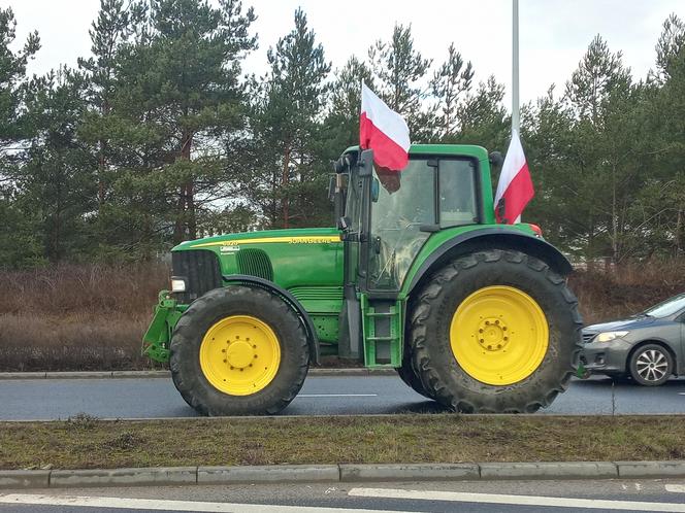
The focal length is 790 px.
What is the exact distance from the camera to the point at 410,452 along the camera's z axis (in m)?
6.36

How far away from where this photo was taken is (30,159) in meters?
29.3

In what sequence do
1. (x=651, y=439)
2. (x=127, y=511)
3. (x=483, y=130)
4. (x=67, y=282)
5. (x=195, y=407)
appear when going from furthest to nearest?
1. (x=483, y=130)
2. (x=67, y=282)
3. (x=195, y=407)
4. (x=651, y=439)
5. (x=127, y=511)

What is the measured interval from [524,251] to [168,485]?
4608 mm

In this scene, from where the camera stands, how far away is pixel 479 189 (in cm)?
859

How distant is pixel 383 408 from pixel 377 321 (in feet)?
5.71

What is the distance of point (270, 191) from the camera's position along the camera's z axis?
28.5 metres

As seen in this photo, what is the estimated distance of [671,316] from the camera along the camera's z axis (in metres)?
12.4

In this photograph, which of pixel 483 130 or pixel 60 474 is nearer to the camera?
pixel 60 474

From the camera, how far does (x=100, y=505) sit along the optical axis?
17.8 feet

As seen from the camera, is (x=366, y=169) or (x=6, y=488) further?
(x=366, y=169)

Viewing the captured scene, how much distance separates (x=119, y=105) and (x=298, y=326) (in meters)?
21.7

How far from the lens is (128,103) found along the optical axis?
2756cm

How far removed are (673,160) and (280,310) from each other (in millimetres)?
22086

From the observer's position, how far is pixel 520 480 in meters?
5.96

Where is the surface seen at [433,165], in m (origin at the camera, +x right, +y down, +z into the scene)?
(0.98, -0.98, 8.47)

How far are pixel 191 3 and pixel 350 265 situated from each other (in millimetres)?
23923

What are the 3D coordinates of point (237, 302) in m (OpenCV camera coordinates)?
(-1.07, 0.47, 8.07)

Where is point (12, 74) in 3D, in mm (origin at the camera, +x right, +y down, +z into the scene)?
(-11907, -6578, 28469)

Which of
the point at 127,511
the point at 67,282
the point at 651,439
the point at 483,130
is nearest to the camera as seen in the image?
the point at 127,511

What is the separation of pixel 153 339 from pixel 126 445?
2.24 meters

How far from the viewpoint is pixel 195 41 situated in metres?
28.3

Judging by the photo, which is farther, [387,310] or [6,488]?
[387,310]
